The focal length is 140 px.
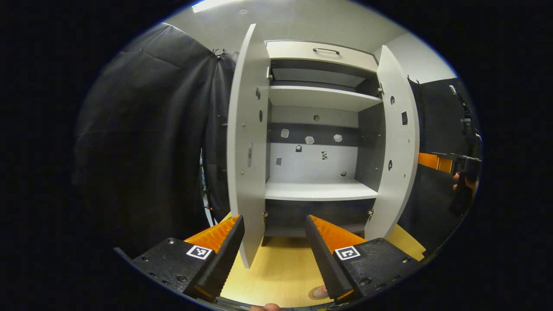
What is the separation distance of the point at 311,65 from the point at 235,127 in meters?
0.507

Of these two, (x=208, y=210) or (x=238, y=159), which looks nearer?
(x=238, y=159)

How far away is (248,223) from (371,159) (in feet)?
1.866

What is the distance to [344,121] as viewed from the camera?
65.8cm

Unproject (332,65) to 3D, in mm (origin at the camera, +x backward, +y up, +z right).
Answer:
(-418, 437, 237)

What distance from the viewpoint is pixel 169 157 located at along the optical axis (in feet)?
1.580

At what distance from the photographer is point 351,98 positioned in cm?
46.1

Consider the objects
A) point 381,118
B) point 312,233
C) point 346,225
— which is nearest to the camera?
point 312,233

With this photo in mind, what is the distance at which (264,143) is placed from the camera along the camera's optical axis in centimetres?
40.9

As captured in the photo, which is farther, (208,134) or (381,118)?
(208,134)

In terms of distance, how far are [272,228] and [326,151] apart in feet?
1.645

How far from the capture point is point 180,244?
6.0cm

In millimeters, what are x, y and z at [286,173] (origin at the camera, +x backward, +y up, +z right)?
(-739, -101, 56)

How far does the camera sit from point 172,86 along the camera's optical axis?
404 millimetres

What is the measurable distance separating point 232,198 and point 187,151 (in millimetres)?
565

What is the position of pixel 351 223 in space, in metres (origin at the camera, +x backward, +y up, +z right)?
(-0.480, -0.336, 0.336)

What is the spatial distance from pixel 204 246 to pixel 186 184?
69.4 cm

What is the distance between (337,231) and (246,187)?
0.658ft

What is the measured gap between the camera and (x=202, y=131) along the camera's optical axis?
712 millimetres

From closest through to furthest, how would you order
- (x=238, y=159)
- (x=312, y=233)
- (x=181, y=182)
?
(x=312, y=233)
(x=238, y=159)
(x=181, y=182)

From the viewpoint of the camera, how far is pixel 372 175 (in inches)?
19.39

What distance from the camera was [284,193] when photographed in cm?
48.7
